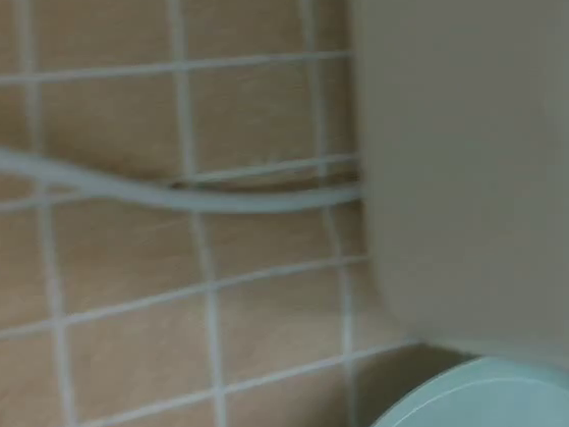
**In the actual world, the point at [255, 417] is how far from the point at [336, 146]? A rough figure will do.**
It comes to 10 cm.

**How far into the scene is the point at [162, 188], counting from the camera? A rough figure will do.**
I'd estimate 32 cm.

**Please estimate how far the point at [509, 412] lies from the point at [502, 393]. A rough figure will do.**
Roughly 1 cm.

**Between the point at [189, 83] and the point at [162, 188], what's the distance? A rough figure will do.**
About 4 cm, straight-line.

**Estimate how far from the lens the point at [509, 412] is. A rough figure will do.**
Estimated at 37 cm.

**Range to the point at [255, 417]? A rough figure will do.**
Estimated at 34 cm.

